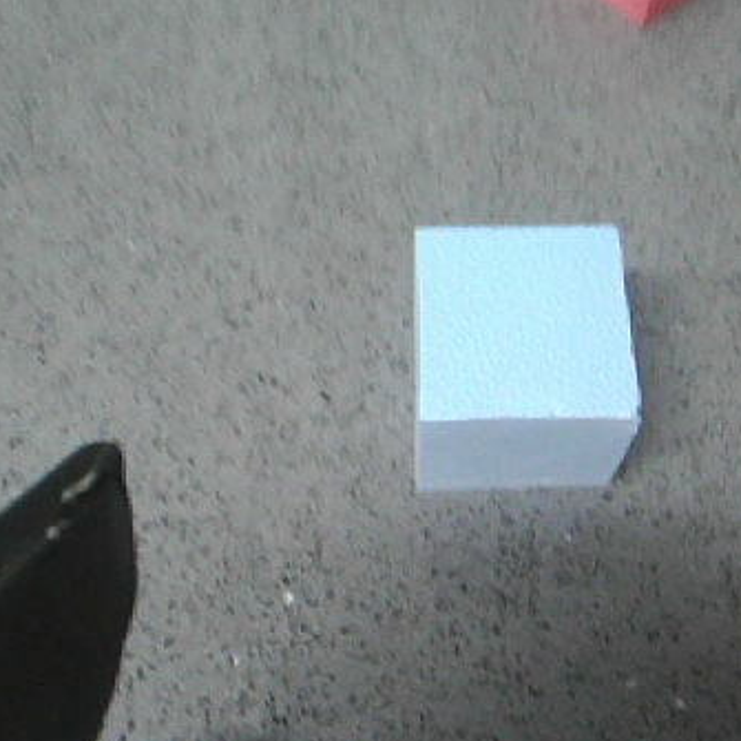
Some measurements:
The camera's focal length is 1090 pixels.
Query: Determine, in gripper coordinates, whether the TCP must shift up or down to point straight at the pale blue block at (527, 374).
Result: down
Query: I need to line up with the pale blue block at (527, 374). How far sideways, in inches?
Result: 0.7 inches to the right
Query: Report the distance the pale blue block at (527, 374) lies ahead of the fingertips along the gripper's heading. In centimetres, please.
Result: 15.8 centimetres
